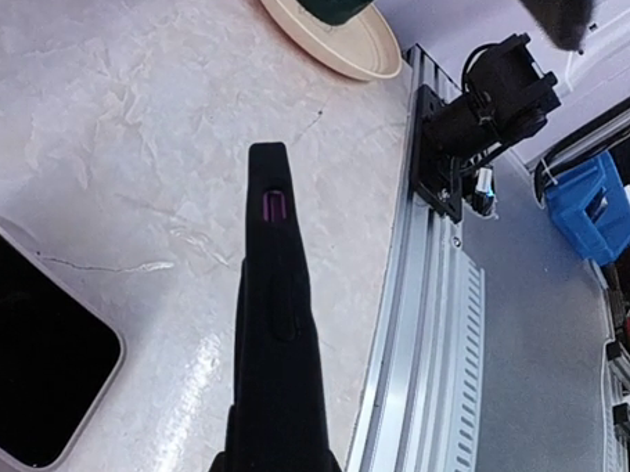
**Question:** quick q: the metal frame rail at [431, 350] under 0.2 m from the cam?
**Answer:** No

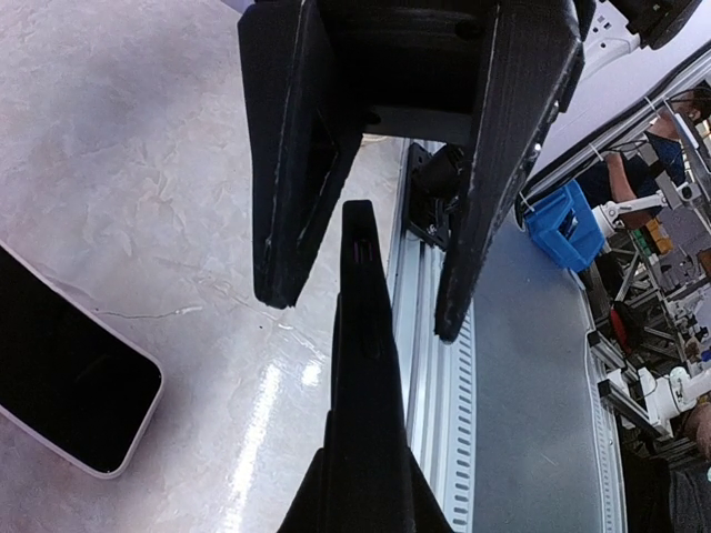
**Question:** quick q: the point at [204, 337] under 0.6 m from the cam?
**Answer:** Yes

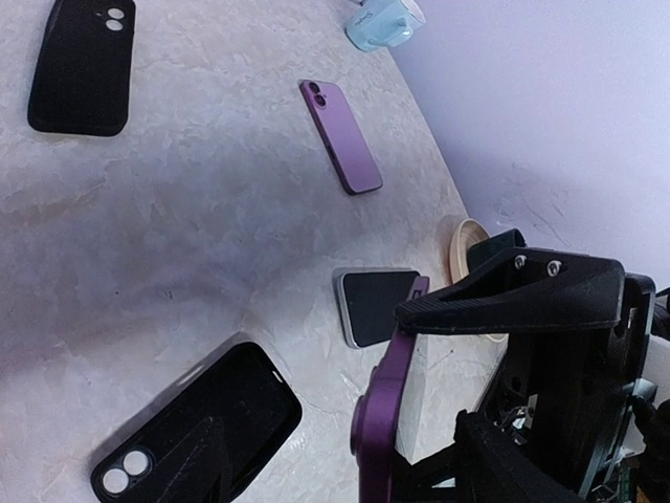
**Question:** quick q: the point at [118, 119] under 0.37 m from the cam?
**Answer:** Yes

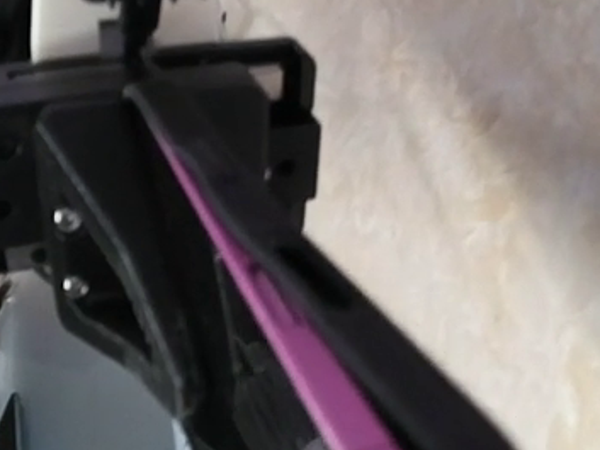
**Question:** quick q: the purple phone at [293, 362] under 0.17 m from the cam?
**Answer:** Yes

